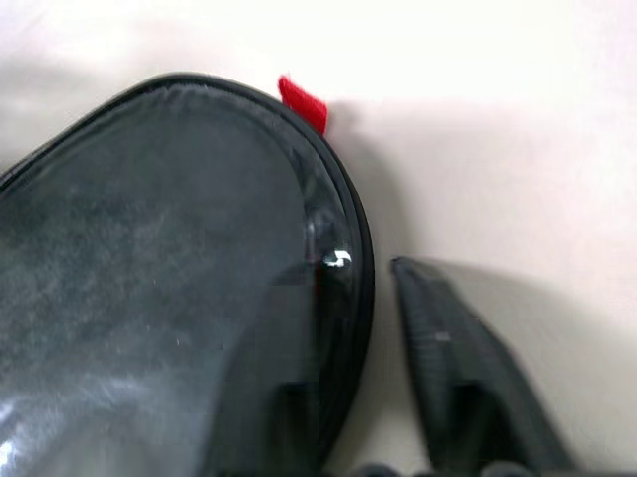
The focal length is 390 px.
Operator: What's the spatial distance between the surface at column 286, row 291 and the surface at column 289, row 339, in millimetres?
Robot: approx 15 millimetres
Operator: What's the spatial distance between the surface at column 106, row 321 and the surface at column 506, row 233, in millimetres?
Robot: approx 121 millimetres
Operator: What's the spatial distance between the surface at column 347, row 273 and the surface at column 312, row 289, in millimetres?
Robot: approx 15 millimetres
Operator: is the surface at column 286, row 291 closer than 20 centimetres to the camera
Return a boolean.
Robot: true
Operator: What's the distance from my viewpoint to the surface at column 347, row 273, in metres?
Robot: About 0.095 metres from the camera.
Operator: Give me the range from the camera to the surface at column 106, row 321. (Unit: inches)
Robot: Somewhere near 4.8 inches.
